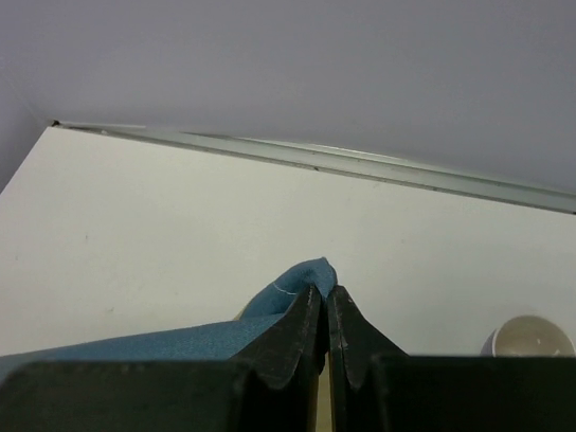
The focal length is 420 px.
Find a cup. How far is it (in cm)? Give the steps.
Pixel: (525, 336)
Opposite edges: (490, 335), (569, 336)
Size in pixels = sqrt((569 - 490)**2 + (336 - 335)**2) = 79 px
True size ~ 7.7 cm
Distance from the camera = focal length * true size / size in pixels = 420 * 7.7 / 79 = 40.9 cm
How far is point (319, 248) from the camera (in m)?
0.592
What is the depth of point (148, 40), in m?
0.546
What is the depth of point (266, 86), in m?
0.568
